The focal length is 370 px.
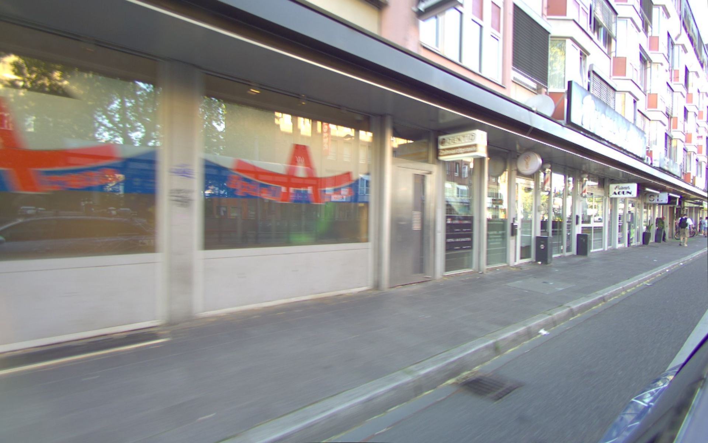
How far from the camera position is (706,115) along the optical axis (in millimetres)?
32876

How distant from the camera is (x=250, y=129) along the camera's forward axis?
16.0ft

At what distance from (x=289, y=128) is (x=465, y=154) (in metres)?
3.61

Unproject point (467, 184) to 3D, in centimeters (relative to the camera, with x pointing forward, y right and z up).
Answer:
(867, 280, 75)

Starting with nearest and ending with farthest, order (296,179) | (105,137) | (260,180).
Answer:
(105,137) < (260,180) < (296,179)

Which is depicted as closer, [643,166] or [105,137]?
[105,137]

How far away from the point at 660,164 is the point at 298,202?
64.7ft

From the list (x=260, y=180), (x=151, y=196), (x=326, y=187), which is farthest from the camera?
(x=326, y=187)

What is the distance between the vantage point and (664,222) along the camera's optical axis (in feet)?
71.2

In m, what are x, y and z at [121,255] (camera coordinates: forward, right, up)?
(3.94, -2.45, -0.39)

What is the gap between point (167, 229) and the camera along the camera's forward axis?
421cm

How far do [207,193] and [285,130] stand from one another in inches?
56.0

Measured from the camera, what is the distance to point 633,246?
1673cm

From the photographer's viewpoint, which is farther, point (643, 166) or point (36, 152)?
point (643, 166)

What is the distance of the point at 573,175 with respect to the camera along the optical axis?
504 inches

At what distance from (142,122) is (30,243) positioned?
61.9 inches

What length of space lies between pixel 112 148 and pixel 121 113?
0.39m

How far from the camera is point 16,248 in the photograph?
3452 millimetres

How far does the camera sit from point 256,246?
16.3 ft

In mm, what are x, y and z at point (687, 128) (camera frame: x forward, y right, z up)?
(28192, 26089, 6595)

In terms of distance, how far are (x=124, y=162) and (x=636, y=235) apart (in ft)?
74.0

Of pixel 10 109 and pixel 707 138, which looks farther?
pixel 707 138

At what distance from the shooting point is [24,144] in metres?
3.43
